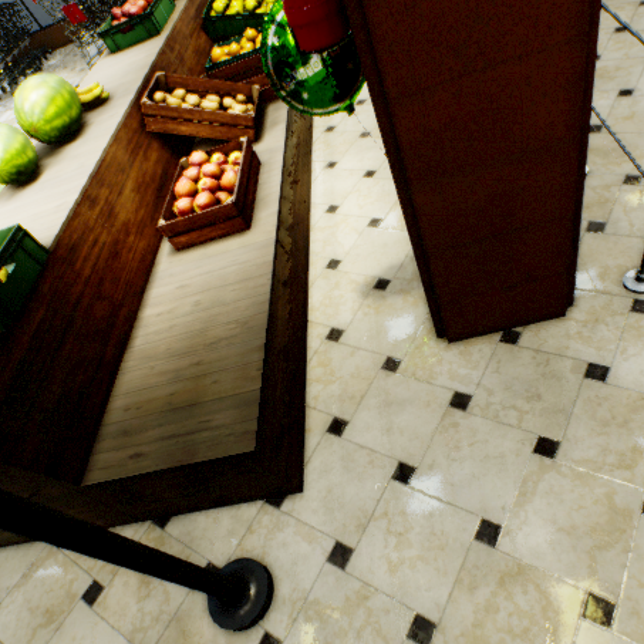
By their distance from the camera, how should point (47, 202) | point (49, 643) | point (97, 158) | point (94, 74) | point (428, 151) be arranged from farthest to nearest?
point (94, 74) > point (97, 158) > point (47, 202) > point (49, 643) > point (428, 151)

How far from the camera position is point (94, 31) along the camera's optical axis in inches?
327

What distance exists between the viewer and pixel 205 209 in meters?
2.85

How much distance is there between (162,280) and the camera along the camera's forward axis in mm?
2829

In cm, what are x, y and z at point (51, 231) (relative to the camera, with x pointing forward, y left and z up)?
(254, 134, 43)

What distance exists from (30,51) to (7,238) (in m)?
11.3

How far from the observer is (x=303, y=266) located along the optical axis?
310 cm

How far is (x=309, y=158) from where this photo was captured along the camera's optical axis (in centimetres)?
410

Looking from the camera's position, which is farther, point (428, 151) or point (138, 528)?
point (138, 528)

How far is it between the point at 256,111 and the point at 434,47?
7.97 feet

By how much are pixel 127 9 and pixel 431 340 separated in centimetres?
421

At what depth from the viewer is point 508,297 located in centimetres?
209

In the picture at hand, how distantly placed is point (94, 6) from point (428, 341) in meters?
8.97

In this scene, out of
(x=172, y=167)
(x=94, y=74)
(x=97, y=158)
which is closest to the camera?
(x=97, y=158)

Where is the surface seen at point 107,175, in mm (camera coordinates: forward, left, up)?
(3023, 1263, 849)

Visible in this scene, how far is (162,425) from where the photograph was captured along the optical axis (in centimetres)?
205

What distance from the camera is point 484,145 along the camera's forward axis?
5.20 ft

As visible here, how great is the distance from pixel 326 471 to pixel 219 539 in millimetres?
588

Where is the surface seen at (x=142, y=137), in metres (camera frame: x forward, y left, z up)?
(3.48, 1.21, 1.24)

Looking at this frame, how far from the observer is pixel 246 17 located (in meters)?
5.00

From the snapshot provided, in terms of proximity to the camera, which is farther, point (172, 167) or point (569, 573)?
point (172, 167)

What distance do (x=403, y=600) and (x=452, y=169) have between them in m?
1.62
